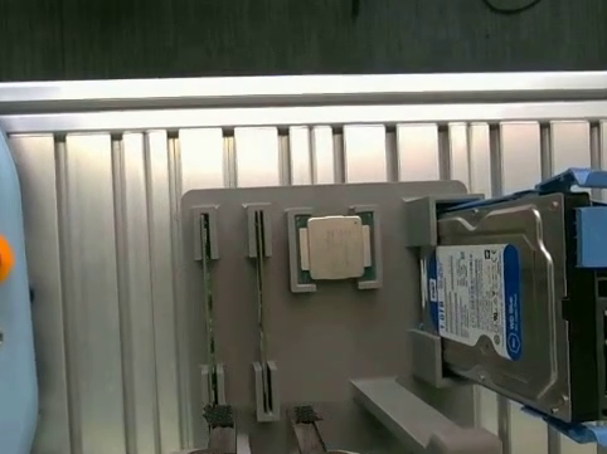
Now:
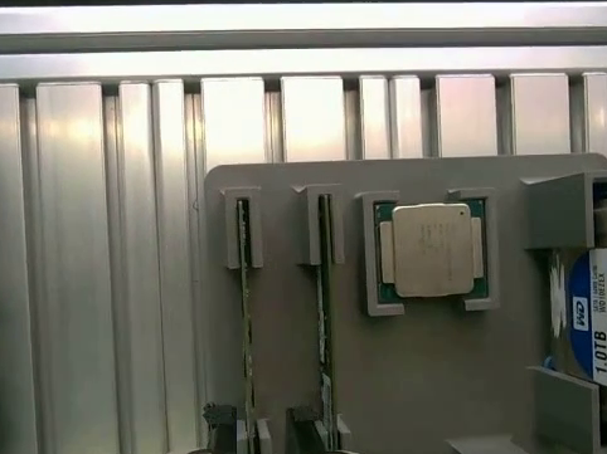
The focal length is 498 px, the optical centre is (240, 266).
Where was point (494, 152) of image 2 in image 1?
[384, 178]
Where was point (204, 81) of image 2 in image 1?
[181, 131]
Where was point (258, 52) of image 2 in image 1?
[218, 110]
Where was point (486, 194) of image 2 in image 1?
[373, 209]
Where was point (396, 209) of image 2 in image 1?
[309, 220]
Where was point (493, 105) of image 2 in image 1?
[384, 145]
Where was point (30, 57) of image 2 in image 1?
[62, 115]
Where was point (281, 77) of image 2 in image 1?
[234, 128]
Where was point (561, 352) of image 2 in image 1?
[425, 317]
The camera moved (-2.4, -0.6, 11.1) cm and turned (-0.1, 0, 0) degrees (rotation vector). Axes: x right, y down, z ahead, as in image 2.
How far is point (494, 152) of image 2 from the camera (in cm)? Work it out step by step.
Match in image 1: (384, 178)
Lens distortion: small
Corrected for the turn = (384, 178) rotated by (0.1, 0, 0) degrees = (384, 177)
Parallax in x = 384 − 494 = -110 px
Pixels from centre = 384 − 240 = 144 px
Depth = (focal length × move right − pixels from centre × move ahead) ÷ parallax = (498 × (-2.4) − 144 × 11.1) ÷ (-110) = (-1195.2 − 1598.4) ÷ (-110) = -2793.6 ÷ (-110) = 25.4 cm
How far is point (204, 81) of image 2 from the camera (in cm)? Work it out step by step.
Match in image 1: (181, 131)
Lens distortion: small
Corrected for the turn = (181, 131) rotated by (0.1, 0, 0) degrees = (181, 130)
Parallax in y = 130 − 81 = 49 px
Pixels from centre = 130 − 266 = -136 px
Depth = (focal length × move down − pixels from centre × move ahead) ÷ parallax = (498 × (-0.6) − (-136) × 11.1) ÷ 49 = (-298.8 − (-1509.6)) ÷ 49 = 1210.8 ÷ 49 = 24.7 cm
